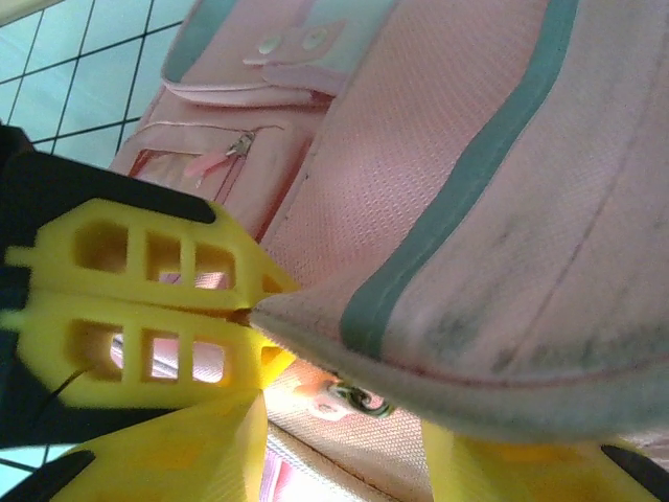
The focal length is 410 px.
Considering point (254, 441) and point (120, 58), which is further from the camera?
point (120, 58)

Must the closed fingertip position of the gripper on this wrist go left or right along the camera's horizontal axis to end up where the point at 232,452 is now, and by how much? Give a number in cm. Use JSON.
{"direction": "left", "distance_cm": 1.9}

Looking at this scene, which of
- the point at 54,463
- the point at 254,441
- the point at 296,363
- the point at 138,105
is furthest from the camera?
the point at 138,105

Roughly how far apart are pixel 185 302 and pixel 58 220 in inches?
1.12

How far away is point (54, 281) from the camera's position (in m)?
0.074

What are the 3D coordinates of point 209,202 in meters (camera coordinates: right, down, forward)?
(-0.030, -0.013, 0.098)

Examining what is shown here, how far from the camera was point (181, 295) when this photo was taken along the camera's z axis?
3.45 inches

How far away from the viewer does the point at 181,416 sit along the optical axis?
2.97 inches

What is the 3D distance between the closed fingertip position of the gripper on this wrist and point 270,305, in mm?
28

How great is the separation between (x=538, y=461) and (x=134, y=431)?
0.065 m

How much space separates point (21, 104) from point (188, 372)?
55.1cm

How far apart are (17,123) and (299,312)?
21.48 inches

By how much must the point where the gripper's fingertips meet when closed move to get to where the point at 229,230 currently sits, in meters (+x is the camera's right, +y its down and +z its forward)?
(-0.027, -0.040, 0.006)

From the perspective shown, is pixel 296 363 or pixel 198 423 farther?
pixel 296 363

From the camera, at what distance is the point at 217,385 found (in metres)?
0.089

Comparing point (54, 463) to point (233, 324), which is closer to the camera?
point (54, 463)

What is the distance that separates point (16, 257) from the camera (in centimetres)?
7.2

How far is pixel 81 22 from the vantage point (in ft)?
1.541

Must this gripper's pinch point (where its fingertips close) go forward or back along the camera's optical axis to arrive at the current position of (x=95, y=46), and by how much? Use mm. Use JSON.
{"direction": "forward", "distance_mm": 350}

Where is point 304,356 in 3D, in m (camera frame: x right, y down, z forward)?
(-0.006, 0.020, 0.083)

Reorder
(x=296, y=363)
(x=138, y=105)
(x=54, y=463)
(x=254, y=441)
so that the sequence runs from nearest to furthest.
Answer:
(x=54, y=463) < (x=254, y=441) < (x=296, y=363) < (x=138, y=105)

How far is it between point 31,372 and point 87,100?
17.49 inches

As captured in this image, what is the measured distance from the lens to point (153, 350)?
86mm

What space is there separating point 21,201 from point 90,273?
1.7cm

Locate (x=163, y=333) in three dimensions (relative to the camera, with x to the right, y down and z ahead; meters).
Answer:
(-0.035, 0.016, 0.085)

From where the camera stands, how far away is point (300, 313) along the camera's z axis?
0.283ft

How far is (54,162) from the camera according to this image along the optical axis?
0.079m
